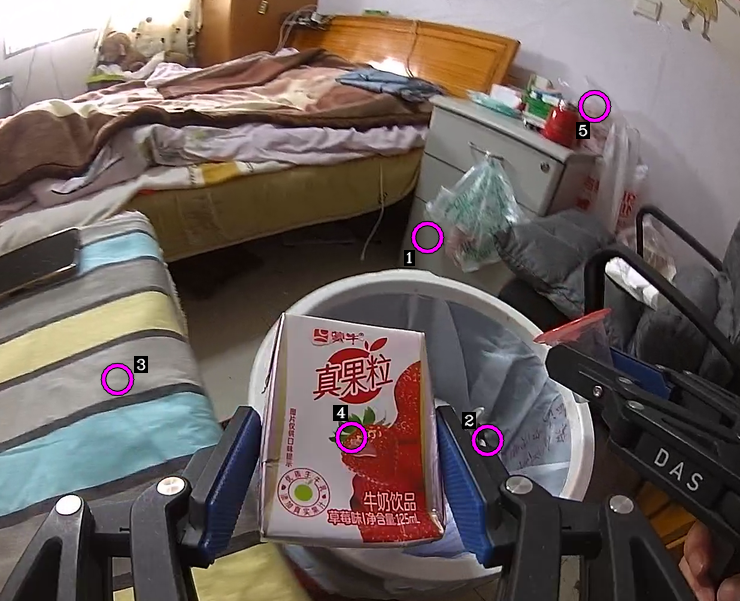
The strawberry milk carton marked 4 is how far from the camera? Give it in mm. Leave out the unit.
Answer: 96
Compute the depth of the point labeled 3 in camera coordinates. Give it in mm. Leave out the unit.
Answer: 188
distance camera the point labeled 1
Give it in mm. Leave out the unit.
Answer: 1045
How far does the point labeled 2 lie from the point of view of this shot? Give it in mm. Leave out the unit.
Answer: 337
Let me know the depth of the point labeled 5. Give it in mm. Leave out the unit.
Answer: 775
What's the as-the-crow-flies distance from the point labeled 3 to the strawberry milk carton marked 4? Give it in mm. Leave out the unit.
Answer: 180
